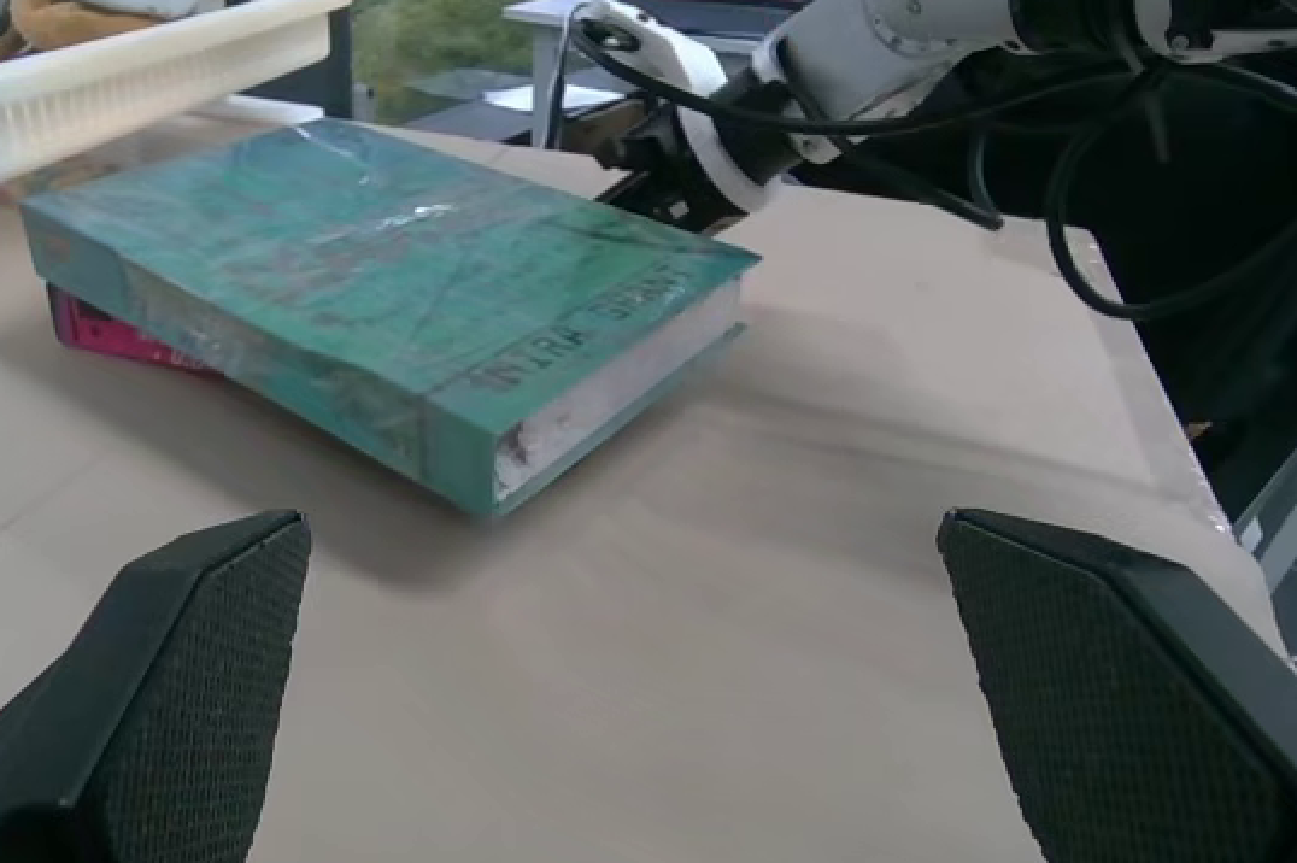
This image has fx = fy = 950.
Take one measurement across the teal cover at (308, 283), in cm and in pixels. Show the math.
Actual size: about 24.6 cm
Edge pixels: (40, 196), (654, 396)
Size in pixels = sqrt((654 - 40)^2 + (396 - 196)^2) = 646 px
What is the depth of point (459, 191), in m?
0.395
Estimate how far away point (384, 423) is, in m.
0.281
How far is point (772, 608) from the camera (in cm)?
27.8
